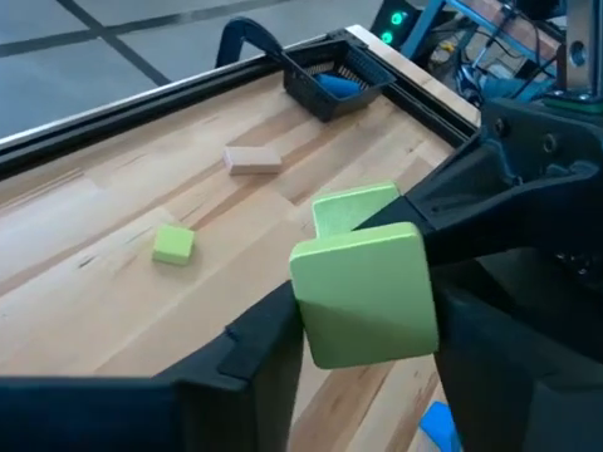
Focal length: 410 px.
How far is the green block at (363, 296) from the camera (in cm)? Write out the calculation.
Real size ≈ 3.3 cm
Endpoints: (352, 231), (375, 363)
Size in pixels = √((375 − 352)² + (363 − 231)²) = 134 px
Distance = focal length × real size ÷ size in pixels = 410 × 3.3 ÷ 134 = 10.1 cm
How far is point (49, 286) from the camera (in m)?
0.310
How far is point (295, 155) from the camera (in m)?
0.515
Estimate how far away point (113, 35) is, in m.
1.976
